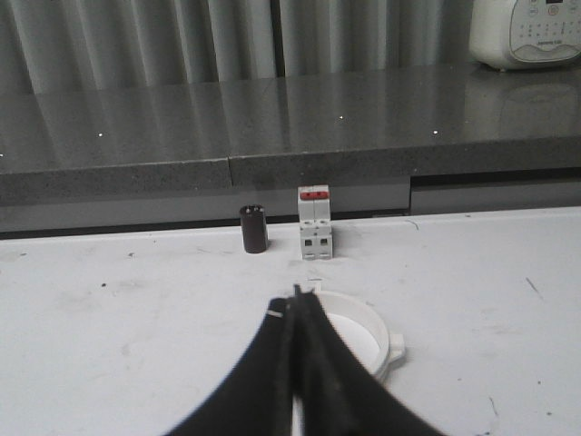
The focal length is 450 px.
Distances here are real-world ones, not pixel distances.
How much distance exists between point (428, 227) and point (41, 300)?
17.65 inches

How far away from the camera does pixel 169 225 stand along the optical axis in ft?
2.020

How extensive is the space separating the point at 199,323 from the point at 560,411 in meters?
0.295

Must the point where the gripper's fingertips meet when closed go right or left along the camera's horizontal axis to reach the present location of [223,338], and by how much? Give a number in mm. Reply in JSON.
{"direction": "left", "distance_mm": 60}

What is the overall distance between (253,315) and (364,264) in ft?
0.453

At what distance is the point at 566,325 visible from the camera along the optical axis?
380 mm

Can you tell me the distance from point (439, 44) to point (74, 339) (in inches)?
40.90

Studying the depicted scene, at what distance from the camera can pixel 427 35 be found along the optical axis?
1.113 m

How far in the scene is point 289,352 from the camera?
85 millimetres

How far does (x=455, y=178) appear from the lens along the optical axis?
1.863ft

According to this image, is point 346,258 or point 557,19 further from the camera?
point 557,19

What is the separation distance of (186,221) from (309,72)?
26.63 inches

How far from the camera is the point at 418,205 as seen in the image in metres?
0.584

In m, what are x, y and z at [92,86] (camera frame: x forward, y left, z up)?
(1.194, 0.518, 0.320)

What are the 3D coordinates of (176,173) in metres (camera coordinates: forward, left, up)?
(0.568, 0.141, 0.043)

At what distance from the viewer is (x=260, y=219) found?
1.687ft

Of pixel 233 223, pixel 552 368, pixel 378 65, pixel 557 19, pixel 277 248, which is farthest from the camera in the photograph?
pixel 378 65

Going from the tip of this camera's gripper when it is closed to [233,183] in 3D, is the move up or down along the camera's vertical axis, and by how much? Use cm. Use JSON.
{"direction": "up", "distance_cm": 6.3}

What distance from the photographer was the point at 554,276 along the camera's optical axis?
444 millimetres

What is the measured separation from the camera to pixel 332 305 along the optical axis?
0.418 meters

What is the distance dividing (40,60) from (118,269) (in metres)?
0.879

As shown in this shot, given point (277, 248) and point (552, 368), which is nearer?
point (552, 368)

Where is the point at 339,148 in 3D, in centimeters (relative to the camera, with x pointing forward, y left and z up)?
(55.5, -6.5, 7.3)

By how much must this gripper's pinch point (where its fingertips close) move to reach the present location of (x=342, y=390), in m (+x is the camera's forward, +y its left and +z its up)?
(-0.045, -0.006, 0.003)

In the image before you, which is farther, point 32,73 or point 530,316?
point 32,73

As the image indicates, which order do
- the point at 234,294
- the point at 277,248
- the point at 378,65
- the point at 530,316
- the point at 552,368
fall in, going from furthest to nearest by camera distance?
the point at 378,65, the point at 277,248, the point at 234,294, the point at 530,316, the point at 552,368

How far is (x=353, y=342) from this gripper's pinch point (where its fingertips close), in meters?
0.283
